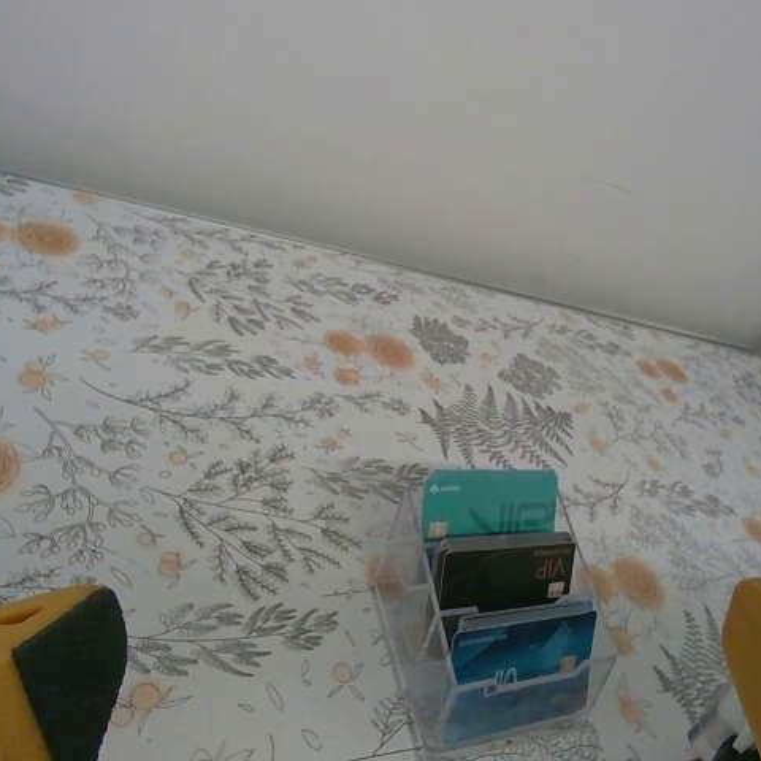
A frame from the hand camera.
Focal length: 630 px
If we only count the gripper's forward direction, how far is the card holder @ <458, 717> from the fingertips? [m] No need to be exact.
The card holder @ <458, 717>: 0.13 m.
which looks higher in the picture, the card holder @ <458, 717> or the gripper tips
In the picture, the gripper tips appear higher than the card holder @ <458, 717>.
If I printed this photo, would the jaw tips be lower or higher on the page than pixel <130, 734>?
In the photo, the jaw tips appear higher than pixel <130, 734>.
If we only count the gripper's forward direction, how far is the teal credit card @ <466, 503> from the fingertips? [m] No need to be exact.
The teal credit card @ <466, 503>: 0.21 m.
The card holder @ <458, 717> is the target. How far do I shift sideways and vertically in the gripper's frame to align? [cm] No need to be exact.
It's 2 cm right and 19 cm down in the gripper's frame.
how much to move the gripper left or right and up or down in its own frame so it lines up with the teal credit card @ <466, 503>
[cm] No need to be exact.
You'd move 3 cm right and 13 cm down.
